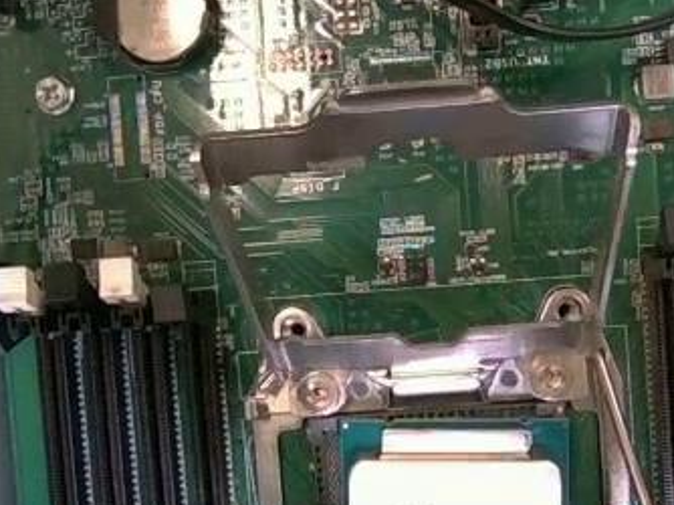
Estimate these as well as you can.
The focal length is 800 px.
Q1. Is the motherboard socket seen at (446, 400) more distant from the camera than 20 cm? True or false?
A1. False.

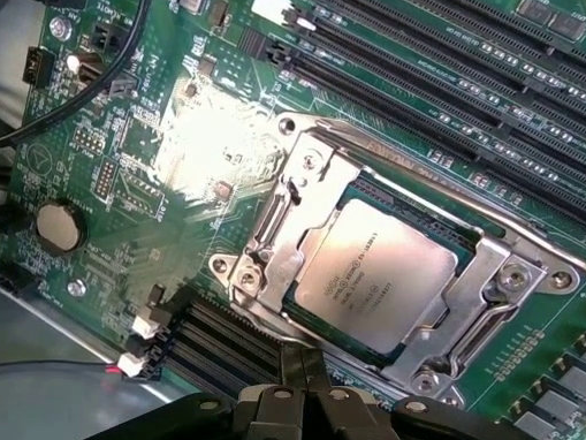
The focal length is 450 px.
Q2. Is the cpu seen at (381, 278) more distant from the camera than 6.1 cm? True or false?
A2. True.

